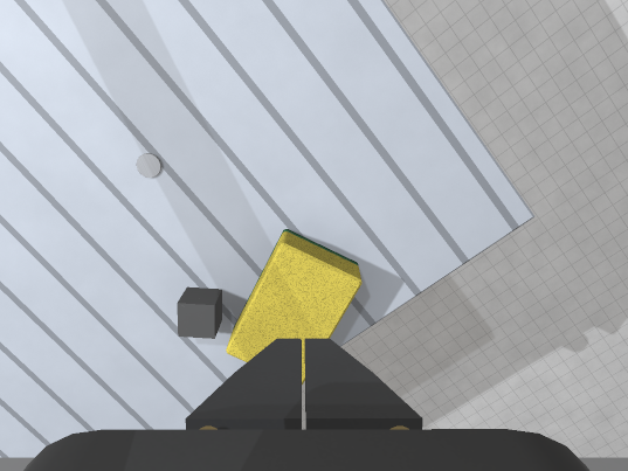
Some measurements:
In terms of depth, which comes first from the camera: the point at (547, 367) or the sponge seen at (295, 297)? The sponge seen at (295, 297).
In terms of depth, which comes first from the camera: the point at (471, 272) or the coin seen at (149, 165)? The coin seen at (149, 165).
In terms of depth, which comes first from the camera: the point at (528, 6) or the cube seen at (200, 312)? The cube seen at (200, 312).
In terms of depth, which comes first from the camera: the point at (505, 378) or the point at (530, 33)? The point at (530, 33).
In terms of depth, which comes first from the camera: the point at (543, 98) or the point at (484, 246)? The point at (484, 246).
